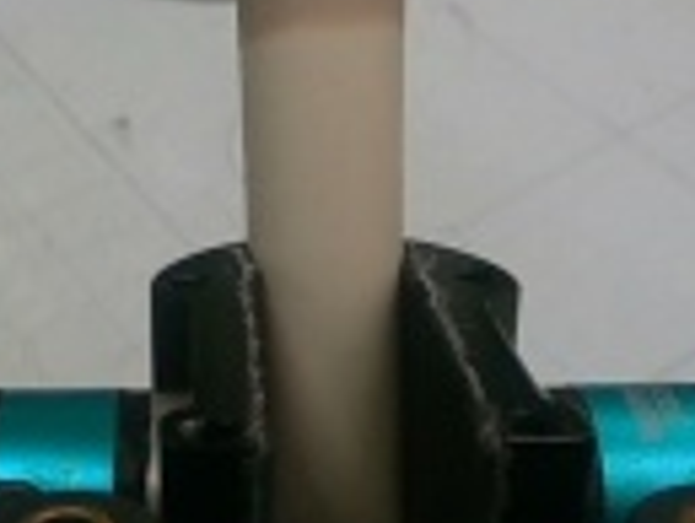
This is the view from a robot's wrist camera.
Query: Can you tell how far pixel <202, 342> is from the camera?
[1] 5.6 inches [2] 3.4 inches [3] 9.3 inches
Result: 2
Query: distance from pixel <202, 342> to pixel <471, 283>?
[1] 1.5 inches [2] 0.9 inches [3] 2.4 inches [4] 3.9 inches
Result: 2
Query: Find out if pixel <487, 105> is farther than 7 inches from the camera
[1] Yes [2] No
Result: 1
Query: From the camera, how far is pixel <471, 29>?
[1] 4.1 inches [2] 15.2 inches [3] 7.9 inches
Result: 2
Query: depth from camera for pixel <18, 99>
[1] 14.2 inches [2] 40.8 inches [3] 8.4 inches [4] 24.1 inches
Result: 1
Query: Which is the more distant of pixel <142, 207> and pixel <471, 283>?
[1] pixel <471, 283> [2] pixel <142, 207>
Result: 2
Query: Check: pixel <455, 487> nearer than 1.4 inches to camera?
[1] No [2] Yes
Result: 1
